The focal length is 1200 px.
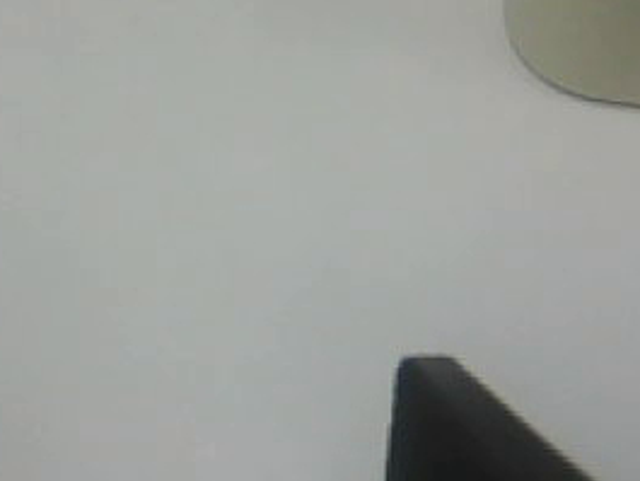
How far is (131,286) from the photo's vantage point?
1.103 feet

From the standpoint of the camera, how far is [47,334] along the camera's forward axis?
32.7 cm

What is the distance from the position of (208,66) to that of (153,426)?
0.375 feet

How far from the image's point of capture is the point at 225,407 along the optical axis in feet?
1.068

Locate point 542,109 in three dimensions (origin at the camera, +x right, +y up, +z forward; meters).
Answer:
(0.067, 0.040, 0.378)

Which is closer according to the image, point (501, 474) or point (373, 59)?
point (501, 474)

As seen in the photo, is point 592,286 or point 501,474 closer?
point 501,474

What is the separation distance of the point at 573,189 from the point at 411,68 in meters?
0.060

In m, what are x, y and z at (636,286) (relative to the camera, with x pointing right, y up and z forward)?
(0.087, -0.012, 0.356)

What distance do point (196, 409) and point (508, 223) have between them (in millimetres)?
106

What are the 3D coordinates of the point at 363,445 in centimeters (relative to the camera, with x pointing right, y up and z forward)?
(1.1, -5.3, 32.6)

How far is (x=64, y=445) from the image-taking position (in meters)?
0.315

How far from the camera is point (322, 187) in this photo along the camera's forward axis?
0.357 meters

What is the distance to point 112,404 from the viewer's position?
32.2 cm

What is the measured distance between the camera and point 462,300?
34.7 cm

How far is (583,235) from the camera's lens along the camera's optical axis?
36.1 cm

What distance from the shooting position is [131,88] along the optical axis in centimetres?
36.4

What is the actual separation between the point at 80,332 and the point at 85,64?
8.8 cm

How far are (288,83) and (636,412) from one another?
0.134 metres

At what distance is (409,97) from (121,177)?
0.301 ft
